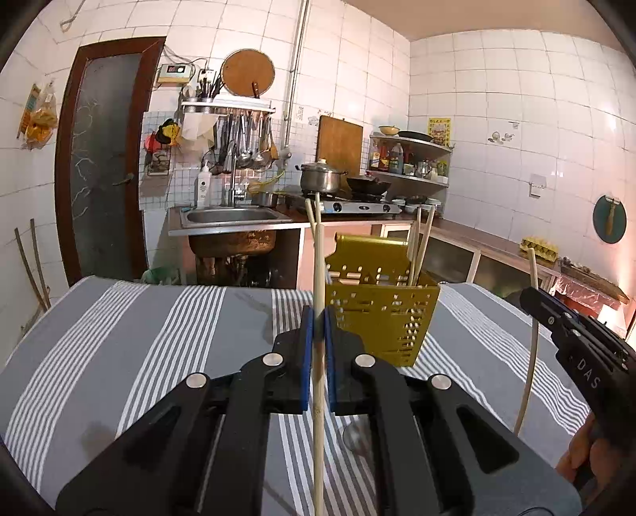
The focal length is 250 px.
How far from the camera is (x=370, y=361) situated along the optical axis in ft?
0.241

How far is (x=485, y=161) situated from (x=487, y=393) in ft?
6.623

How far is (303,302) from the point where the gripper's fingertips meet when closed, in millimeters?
322

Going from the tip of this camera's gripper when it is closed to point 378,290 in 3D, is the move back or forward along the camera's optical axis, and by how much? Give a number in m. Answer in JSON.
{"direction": "forward", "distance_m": 0.139}

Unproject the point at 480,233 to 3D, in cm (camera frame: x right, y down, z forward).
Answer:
(127.9, -15.4, 162.5)

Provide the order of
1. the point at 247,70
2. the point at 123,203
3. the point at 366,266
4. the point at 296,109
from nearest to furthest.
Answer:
the point at 366,266 → the point at 123,203 → the point at 247,70 → the point at 296,109

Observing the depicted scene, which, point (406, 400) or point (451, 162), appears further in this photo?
point (451, 162)

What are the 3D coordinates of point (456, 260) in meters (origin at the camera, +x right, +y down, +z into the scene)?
(0.916, 0.049, 1.444)

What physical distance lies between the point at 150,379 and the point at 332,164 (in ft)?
5.979

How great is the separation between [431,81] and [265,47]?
1.634 metres

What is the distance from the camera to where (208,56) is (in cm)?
104.8

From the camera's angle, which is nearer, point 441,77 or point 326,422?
point 326,422

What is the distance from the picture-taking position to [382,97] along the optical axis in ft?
6.218

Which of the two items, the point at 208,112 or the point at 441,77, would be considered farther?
the point at 441,77

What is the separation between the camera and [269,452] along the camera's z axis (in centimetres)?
17.5

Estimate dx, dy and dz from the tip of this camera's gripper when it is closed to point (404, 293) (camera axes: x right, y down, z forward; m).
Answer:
(0.102, 0.013, 0.142)

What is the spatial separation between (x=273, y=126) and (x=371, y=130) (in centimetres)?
93.8

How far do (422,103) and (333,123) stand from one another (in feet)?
3.597

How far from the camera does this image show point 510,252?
113.7 cm

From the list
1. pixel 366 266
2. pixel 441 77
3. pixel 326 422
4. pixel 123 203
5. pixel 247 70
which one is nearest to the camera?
pixel 326 422

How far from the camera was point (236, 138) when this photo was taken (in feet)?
4.273

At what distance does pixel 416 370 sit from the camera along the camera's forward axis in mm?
302

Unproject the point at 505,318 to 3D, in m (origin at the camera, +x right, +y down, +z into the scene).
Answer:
(0.424, 0.148, 0.421)

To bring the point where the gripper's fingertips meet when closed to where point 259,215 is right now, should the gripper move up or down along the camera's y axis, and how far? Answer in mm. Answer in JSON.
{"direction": "up", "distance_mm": 238}

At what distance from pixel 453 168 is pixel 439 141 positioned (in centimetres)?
30.3

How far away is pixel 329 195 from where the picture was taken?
1.465 m

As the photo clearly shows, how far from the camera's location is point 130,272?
1245 mm
